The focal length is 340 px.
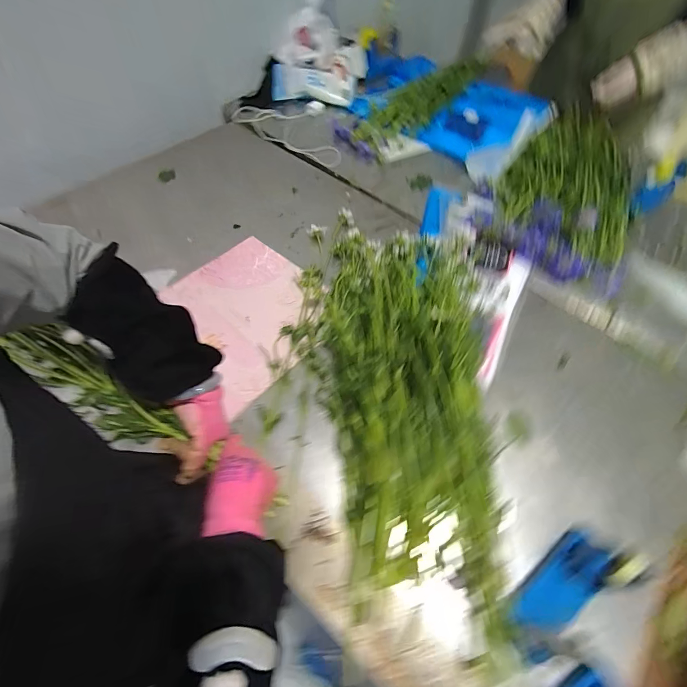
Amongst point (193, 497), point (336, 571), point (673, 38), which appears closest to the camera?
point (193, 497)

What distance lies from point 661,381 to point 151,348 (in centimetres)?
94.9

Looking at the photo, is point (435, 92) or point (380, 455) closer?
point (380, 455)

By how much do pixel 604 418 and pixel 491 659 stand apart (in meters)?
0.468

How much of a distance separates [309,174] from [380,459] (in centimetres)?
89.4

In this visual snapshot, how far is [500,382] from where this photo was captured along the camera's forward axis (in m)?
0.685

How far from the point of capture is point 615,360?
0.718 metres

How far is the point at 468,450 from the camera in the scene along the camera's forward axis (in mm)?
542

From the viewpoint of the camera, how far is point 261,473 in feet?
1.366

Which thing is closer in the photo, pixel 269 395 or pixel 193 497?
pixel 193 497

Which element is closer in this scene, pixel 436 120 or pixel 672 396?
pixel 672 396

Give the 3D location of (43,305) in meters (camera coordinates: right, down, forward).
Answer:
(-0.282, -0.036, 0.318)

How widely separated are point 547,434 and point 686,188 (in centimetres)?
104.1

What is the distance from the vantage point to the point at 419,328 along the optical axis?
0.633 meters

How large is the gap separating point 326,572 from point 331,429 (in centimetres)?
21.5

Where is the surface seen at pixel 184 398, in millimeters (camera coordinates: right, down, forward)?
(-198, 69, 420)

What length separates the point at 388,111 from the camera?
3.783 feet

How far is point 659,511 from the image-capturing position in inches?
22.81

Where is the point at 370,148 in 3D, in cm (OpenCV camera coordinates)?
(8.7, -63.8, 110.4)

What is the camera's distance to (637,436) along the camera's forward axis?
2.129 feet

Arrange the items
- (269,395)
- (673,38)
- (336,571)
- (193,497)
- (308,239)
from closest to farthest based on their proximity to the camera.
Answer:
(193,497) < (336,571) < (269,395) < (308,239) < (673,38)

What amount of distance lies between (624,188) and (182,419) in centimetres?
125.9

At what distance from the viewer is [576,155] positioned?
0.992m
